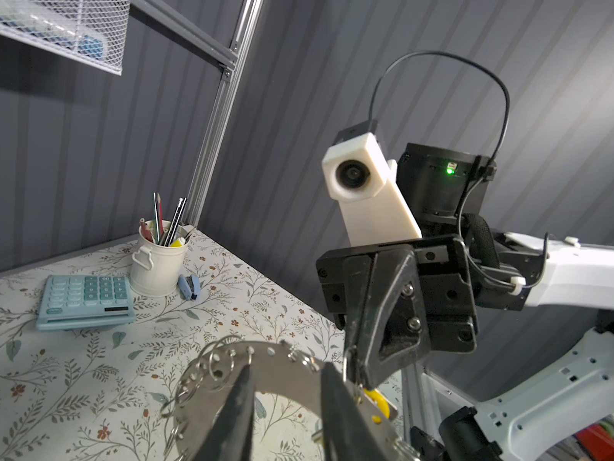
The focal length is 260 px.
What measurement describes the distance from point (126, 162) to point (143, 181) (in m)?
0.072

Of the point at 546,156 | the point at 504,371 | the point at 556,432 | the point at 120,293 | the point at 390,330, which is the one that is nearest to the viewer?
the point at 390,330

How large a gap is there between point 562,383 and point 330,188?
409 mm

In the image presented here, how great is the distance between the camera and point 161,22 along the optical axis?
45.1 cm

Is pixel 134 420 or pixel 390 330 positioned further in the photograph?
pixel 134 420

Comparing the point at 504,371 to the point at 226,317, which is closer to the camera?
the point at 226,317

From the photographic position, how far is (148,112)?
0.524 m

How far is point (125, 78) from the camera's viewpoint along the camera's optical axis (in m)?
0.450

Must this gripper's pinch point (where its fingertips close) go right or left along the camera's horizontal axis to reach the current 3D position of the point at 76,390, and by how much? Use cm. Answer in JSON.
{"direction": "left", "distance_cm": 29.1}

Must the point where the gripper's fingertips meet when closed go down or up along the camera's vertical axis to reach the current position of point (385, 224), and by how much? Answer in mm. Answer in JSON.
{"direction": "up", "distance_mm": 55}

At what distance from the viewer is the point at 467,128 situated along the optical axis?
58.4 centimetres

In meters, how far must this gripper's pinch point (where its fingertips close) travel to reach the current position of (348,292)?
0.077

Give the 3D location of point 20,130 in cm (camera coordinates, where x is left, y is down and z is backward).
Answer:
(42.3, -13.7, -34.6)

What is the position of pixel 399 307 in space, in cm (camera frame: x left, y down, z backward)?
(-5.8, 4.6, -17.1)

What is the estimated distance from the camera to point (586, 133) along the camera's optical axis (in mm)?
538

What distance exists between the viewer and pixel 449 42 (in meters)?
0.560

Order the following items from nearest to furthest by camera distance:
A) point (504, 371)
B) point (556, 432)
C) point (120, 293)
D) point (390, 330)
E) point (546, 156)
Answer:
point (390, 330), point (556, 432), point (120, 293), point (546, 156), point (504, 371)

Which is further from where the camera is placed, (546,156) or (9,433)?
(546,156)

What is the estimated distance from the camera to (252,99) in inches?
27.30

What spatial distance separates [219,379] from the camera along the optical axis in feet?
0.438

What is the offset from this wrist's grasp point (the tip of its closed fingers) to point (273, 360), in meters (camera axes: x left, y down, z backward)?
(0.008, 0.008, -0.030)

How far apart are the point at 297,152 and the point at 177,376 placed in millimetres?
537

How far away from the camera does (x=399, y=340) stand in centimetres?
17.2

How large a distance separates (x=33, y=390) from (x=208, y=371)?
344 mm

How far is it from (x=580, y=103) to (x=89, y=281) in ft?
3.141

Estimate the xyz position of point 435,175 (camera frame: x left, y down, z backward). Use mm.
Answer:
(-116, -47, -246)

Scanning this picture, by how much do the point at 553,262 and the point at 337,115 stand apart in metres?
0.507
